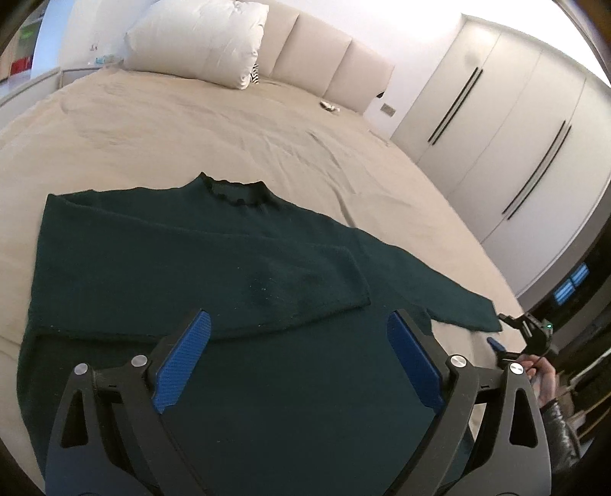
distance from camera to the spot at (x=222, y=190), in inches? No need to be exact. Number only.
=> 16
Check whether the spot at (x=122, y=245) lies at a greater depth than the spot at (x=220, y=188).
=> No.
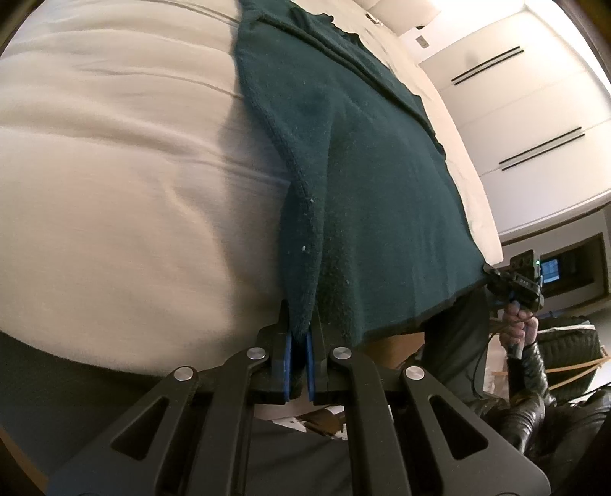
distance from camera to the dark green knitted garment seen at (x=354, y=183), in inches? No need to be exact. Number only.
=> 6
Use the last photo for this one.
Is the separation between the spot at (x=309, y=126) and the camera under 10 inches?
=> Yes.
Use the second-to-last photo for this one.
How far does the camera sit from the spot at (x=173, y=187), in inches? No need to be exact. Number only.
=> 15
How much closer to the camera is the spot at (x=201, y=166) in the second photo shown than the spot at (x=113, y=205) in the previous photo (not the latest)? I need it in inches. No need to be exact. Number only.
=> 6
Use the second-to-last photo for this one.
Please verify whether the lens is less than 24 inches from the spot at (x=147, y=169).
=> Yes.
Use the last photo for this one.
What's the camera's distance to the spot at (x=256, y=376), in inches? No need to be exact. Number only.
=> 3
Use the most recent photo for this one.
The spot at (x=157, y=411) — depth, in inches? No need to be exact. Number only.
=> 2
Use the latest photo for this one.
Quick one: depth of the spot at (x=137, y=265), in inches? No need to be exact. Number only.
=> 3
